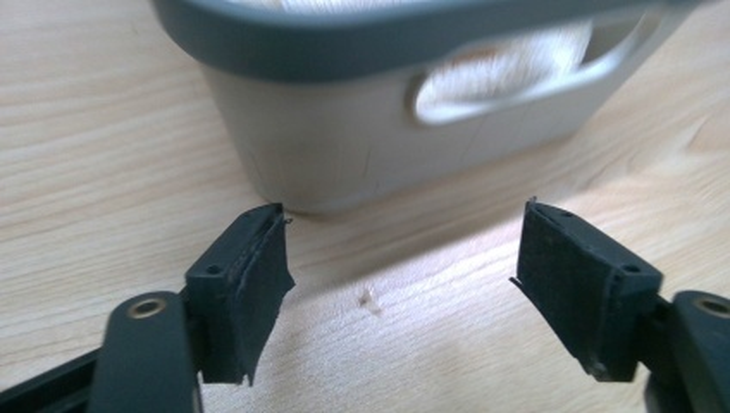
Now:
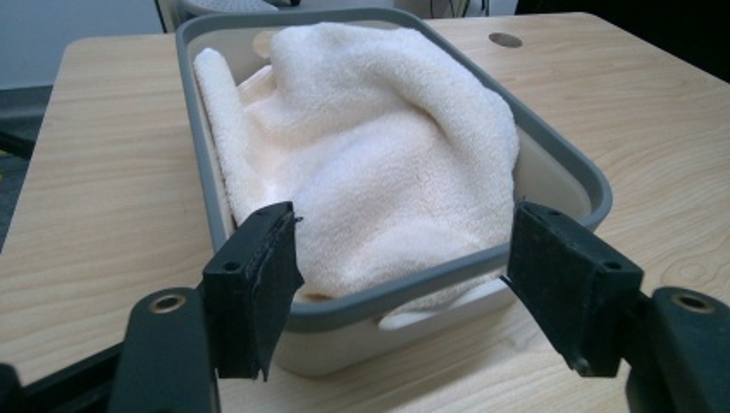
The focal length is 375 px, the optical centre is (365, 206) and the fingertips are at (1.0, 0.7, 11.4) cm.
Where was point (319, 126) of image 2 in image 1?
out of view
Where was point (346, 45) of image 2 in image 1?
out of view
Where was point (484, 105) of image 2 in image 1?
out of view
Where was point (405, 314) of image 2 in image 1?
[450, 104]
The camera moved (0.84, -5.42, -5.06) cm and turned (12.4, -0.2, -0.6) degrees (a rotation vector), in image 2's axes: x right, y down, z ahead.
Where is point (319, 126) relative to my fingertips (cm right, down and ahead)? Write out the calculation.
Match in image 1: out of view, so can't triangulate
Depth: about 25.0 cm
Right of the camera = (x - centre x) * depth / focal length = (319 - 365) * 25.0 / 375 = -3.1 cm
Down from the camera = (y - centre y) * depth / focal length = (126 - 206) * 25.0 / 375 = -5.3 cm
Offset = (right, down, depth) - fingertips = (-3.1, -5.3, 25.0) - (1.0, 0.7, 11.4) = (-4.1, -6.0, 13.6) cm
Between the fingers? no
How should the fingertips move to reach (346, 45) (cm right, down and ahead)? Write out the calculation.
Match in image 1: out of view, so can't triangulate
Depth: about 24.8 cm
Right of the camera = (x - centre x) * depth / focal length = (346 - 365) * 24.8 / 375 = -1.3 cm
Down from the camera = (y - centre y) * depth / focal length = (45 - 206) * 24.8 / 375 = -10.6 cm
Offset = (right, down, depth) - fingertips = (-1.3, -10.6, 24.8) - (1.0, 0.7, 11.4) = (-2.3, -11.3, 13.4) cm
Between the fingers? no
